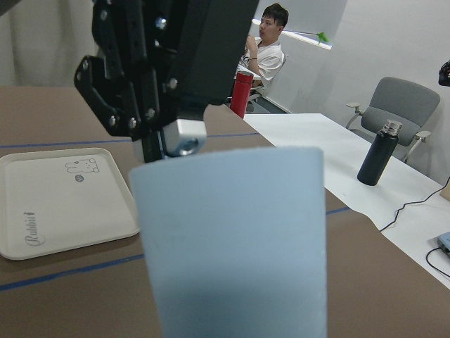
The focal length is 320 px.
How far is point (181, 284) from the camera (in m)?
0.121
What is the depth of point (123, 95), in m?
0.178
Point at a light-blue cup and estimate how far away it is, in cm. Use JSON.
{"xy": [232, 221], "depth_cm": 11.2}
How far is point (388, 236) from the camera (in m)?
0.893
